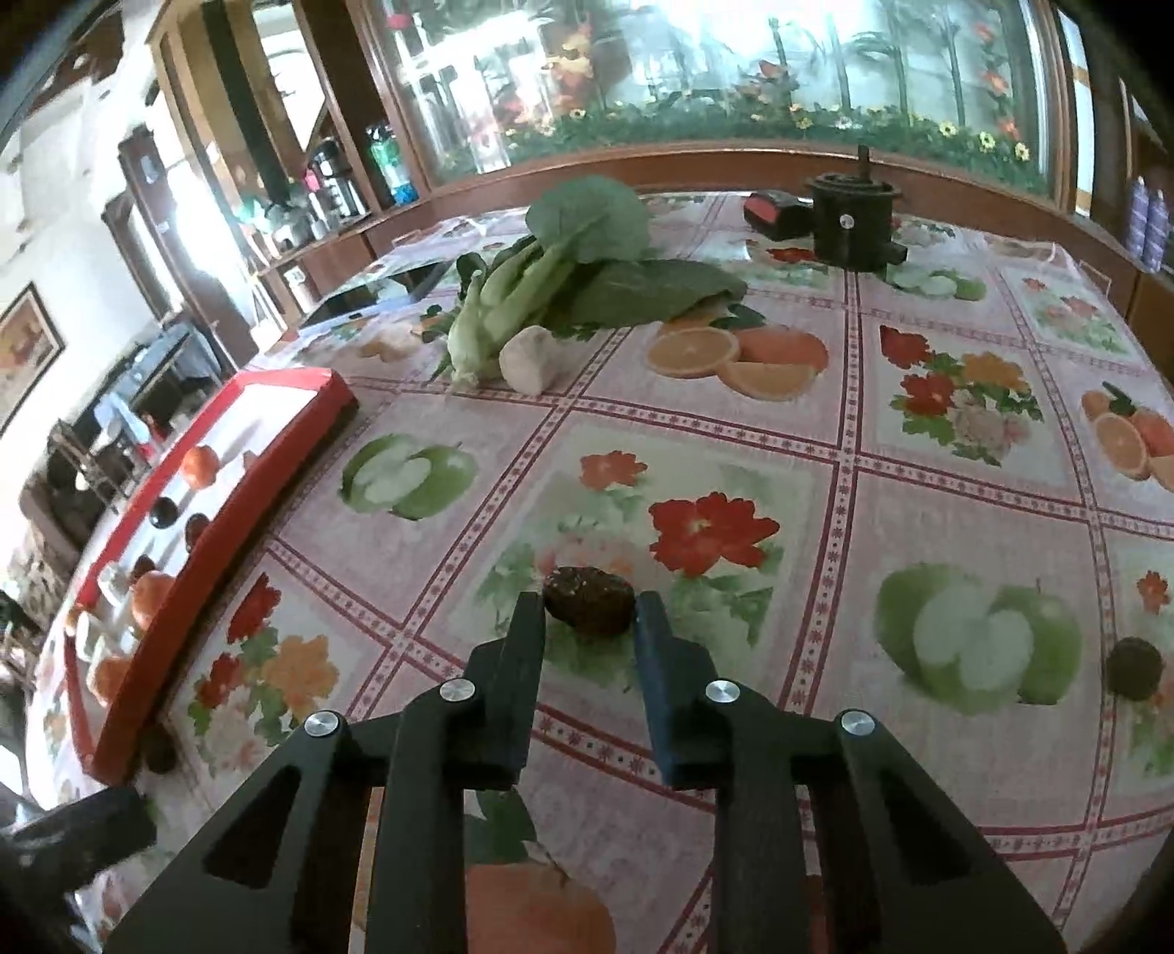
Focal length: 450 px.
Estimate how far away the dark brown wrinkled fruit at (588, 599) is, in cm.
13.2
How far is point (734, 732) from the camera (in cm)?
6.5
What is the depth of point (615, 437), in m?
0.181
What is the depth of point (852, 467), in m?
0.145
